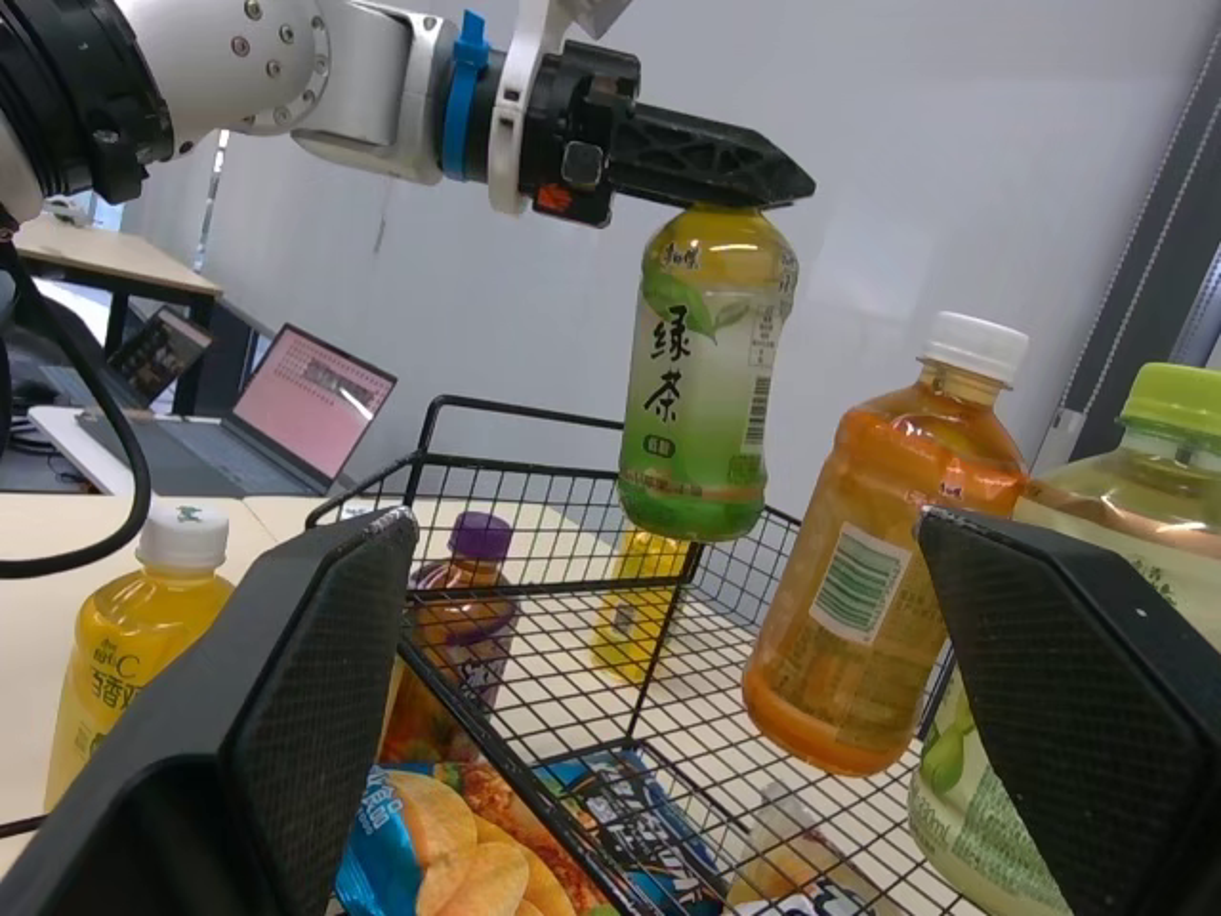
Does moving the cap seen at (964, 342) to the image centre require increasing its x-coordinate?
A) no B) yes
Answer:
A
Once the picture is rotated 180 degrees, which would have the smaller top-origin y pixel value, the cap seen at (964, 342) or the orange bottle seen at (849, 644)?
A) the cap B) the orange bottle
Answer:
B
